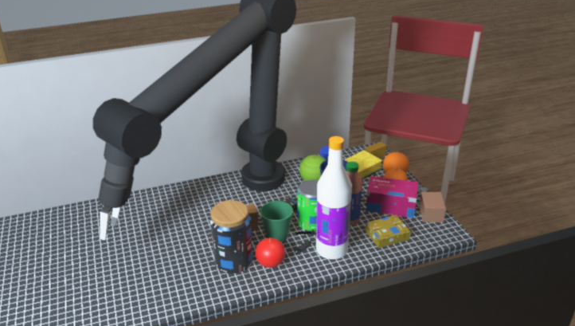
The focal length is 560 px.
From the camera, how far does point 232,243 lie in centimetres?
121.4

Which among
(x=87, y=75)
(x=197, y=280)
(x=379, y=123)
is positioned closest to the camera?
(x=197, y=280)

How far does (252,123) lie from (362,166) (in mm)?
343

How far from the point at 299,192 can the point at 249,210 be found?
132mm

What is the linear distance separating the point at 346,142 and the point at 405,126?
0.646 m

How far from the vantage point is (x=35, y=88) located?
1560 millimetres

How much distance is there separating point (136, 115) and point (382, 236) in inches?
25.25

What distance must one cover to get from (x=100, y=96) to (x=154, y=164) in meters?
0.293

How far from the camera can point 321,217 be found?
4.120 feet

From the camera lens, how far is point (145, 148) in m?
1.100

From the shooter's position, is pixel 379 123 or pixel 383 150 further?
pixel 379 123

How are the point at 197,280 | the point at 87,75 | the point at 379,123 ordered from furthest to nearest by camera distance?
the point at 379,123
the point at 87,75
the point at 197,280

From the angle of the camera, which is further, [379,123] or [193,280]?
[379,123]

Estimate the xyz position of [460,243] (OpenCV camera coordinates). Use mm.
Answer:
(417, 194, 1348)

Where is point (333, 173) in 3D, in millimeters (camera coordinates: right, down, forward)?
(98, 22, 1199)

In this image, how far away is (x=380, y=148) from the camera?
1652 millimetres

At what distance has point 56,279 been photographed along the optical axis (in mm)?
1260

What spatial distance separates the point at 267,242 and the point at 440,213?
1.476ft

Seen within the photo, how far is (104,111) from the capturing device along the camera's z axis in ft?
3.572

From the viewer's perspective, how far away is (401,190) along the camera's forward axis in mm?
1424

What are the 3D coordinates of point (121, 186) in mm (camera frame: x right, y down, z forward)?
(-341, 49, 1135)

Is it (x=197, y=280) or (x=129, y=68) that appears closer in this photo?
(x=197, y=280)

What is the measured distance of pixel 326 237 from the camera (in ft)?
4.189
